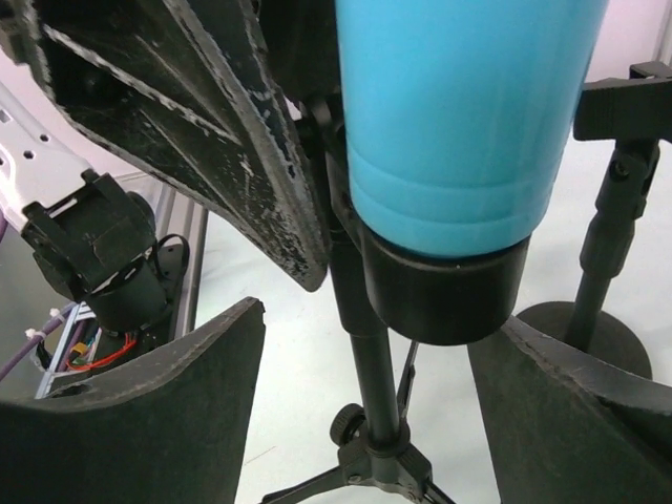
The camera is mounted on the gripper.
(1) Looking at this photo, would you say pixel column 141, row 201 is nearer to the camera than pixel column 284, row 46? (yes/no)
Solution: No.
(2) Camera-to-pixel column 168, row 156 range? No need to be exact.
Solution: 12 centimetres.
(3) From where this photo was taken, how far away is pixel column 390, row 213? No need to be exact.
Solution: 6 centimetres.
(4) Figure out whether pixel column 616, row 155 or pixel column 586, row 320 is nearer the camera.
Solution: Pixel column 616, row 155.
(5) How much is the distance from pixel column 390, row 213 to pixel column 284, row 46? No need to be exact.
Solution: 9 centimetres.
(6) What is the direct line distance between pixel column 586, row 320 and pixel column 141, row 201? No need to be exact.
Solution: 37 centimetres.
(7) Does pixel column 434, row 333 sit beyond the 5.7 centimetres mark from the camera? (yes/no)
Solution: Yes.
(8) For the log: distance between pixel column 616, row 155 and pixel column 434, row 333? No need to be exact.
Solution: 20 centimetres.
